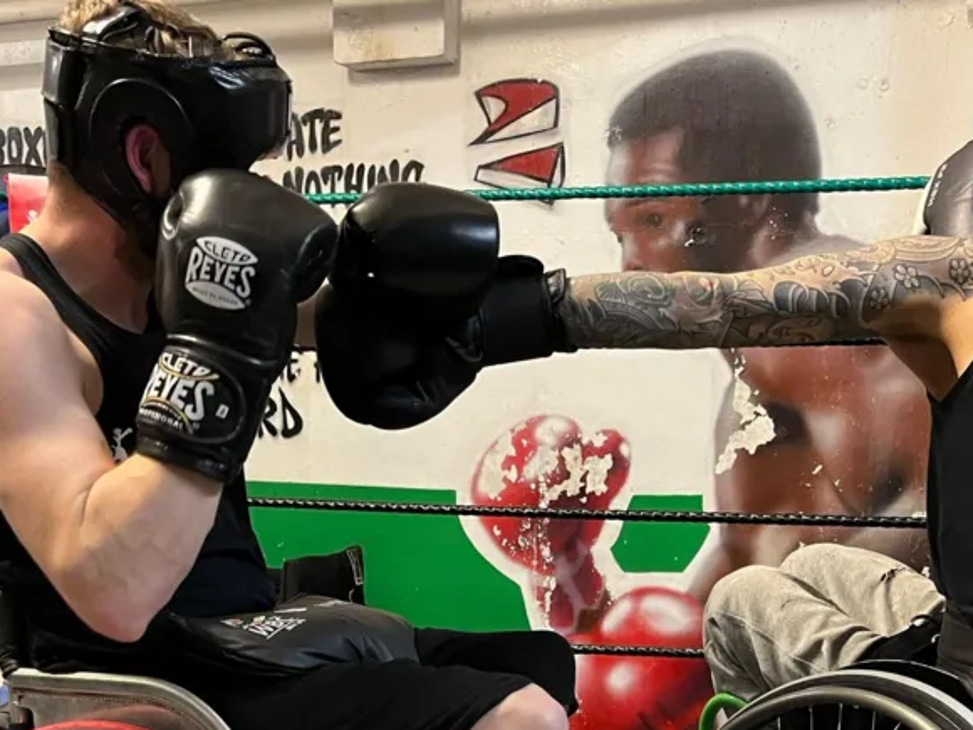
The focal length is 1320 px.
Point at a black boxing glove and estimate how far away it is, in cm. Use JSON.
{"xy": [227, 314], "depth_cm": 126.0}
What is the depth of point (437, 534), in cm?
291.4
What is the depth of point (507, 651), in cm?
153.0
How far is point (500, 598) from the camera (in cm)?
290.4
